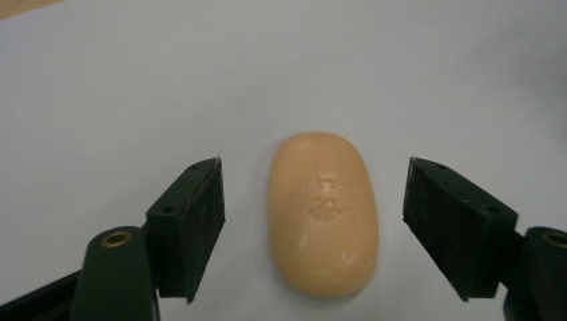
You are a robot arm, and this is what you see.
So is the spot at column 490, row 166 further from the camera than 0.24 metres, would you say?
no
Which has more distance from the camera: the spot at column 139, row 174 or the spot at column 266, row 284? Tell me briefly.
the spot at column 139, row 174
Measured from the camera, is the spot at column 494, row 63 farther than the spot at column 99, row 201?
yes
Camera-to-spot at column 321, row 249 range? Answer in m. Tell me briefly.
About 0.14 metres.
What distance separates the spot at column 560, row 159 from the camera? Answer in m. Tell me briefly.
0.19 metres.
Estimate the real-world distance between the spot at column 490, row 166 and the spot at column 266, row 284. Answer in m. Tell me briefly.
Approximately 0.16 metres.
From the spot at column 321, row 249, how far is the spot at column 139, row 174? Answer in m. Tell me briefly.
Just about 0.12 metres.
